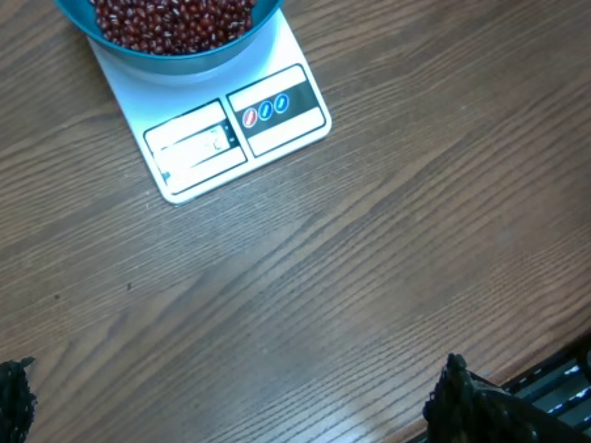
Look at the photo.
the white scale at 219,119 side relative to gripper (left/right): left
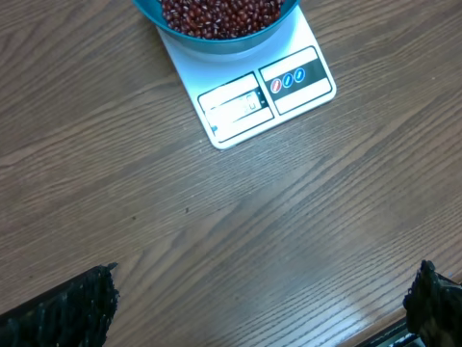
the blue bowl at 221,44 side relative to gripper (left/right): left
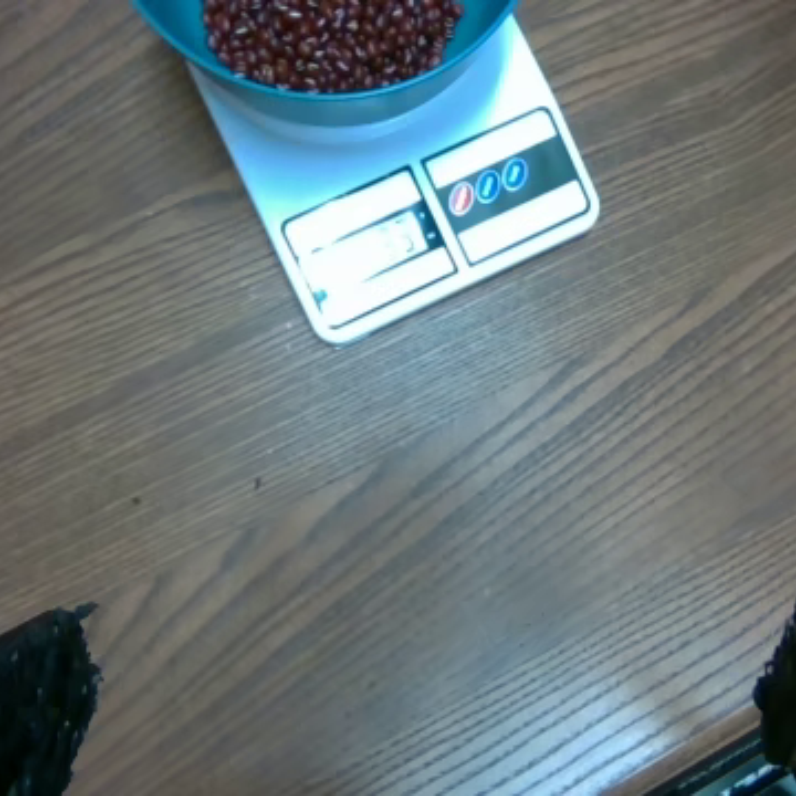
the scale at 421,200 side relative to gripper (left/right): left
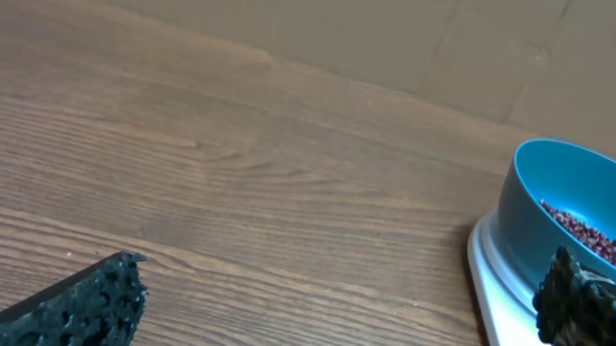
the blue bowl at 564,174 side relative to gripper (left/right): right
